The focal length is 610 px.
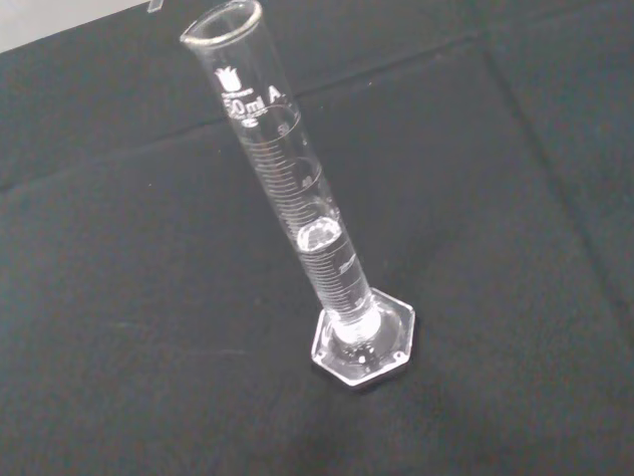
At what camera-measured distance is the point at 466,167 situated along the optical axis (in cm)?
41.6

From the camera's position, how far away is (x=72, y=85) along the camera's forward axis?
70.5cm

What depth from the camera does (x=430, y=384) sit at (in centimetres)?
31.8

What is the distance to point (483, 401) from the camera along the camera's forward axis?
303 millimetres

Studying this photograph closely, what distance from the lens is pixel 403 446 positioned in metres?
0.300

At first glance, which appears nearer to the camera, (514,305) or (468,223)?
(514,305)

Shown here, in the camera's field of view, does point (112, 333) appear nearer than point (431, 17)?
Yes

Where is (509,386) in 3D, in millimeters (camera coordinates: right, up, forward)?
(95, -73, 304)

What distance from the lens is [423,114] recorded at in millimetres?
470

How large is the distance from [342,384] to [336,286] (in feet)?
0.215

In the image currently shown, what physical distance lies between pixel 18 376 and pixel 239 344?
160 millimetres

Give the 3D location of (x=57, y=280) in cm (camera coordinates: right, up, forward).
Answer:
(-19.8, -3.3, 47.2)

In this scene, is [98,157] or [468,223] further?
[98,157]

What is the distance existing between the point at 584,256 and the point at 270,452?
0.658 feet

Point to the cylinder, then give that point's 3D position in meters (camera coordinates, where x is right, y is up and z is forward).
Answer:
(298,207), at (-0.008, 0.013, 0.265)

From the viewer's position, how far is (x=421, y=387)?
1.043 ft

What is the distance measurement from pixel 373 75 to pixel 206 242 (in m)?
0.208

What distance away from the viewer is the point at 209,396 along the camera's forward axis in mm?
355
